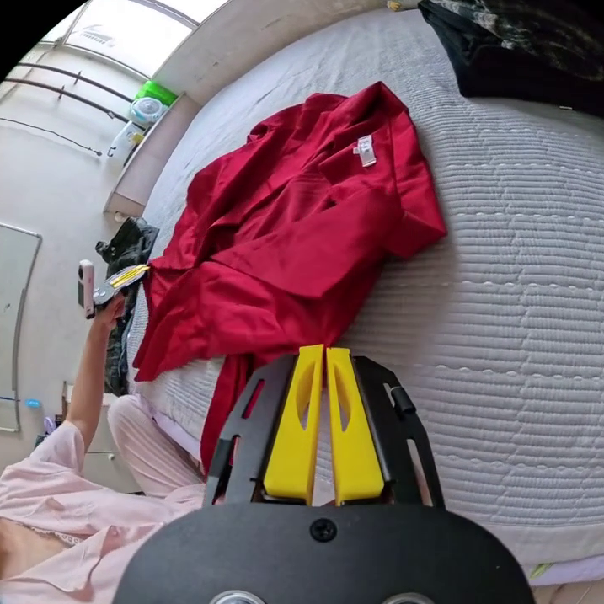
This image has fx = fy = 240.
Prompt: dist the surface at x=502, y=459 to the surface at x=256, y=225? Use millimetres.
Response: 393

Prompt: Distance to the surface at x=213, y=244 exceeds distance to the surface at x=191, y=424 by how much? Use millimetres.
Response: 64

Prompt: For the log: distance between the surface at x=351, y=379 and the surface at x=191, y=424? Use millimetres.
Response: 372

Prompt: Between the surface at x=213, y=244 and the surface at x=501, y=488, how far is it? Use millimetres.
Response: 494

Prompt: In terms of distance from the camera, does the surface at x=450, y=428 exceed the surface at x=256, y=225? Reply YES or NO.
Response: NO

